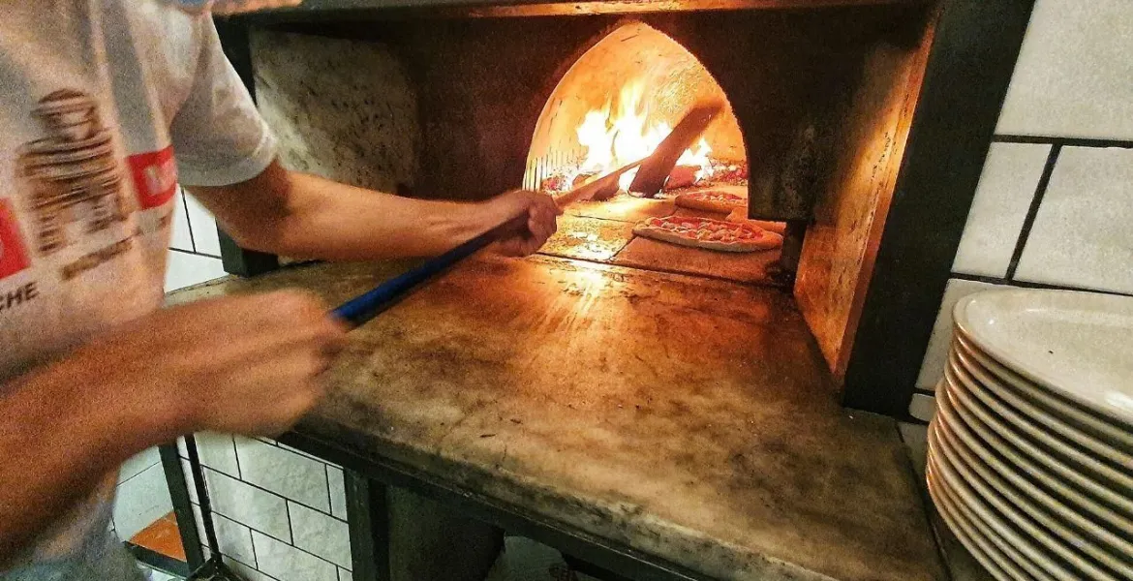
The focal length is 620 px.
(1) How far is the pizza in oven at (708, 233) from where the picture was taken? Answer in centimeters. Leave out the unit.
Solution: 130.2
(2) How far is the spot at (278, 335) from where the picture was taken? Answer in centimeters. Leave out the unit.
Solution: 57.3
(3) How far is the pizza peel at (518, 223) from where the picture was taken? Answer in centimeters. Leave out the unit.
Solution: 98.0
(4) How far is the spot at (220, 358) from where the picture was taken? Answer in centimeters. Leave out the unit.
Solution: 54.6
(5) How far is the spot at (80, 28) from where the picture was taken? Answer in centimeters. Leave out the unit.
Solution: 61.5
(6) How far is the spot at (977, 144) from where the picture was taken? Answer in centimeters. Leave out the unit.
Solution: 59.6
